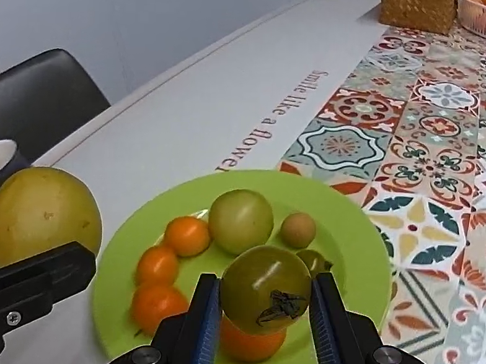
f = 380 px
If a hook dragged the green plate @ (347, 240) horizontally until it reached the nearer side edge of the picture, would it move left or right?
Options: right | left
right
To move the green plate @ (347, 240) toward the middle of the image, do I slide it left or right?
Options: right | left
left
